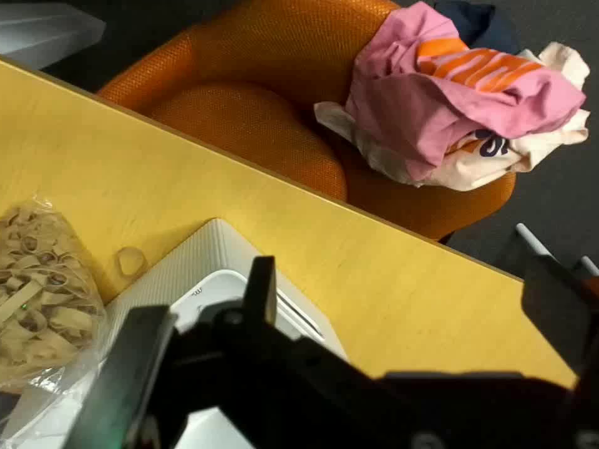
Work out how far point (502, 353) is from the camera's viewpoint. Tell me briefly.
Answer:
The depth of point (502, 353) is 83.9 centimetres.
Compute the norm of the vector from point (9, 180) to point (133, 126). Tell me briefly.
Answer:
Measured point to point, point (9, 180) and point (133, 126) are 15.9 centimetres apart.
Are the camera and point (9, 180) separated by more than 20 centimetres?
Answer:
Yes.
For this image, determine the depth of point (350, 350). Tell me briefly.
Answer:
Along the camera's viewing axis, point (350, 350) is 76.1 centimetres out.
what depth is point (133, 126) at
Tell me briefly.
Answer:
Measured from the camera, point (133, 126) is 55.5 centimetres away.
